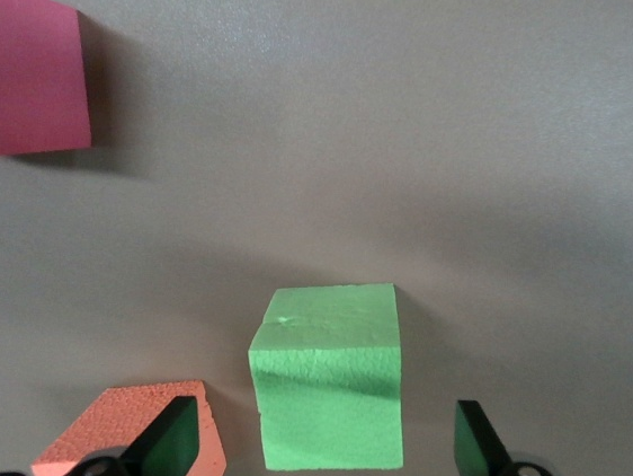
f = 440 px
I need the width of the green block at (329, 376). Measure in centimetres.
6.0 centimetres.

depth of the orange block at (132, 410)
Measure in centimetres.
22.8 centimetres.

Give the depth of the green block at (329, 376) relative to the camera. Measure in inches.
6.8 inches.

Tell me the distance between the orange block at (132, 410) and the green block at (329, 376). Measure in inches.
4.9 inches.

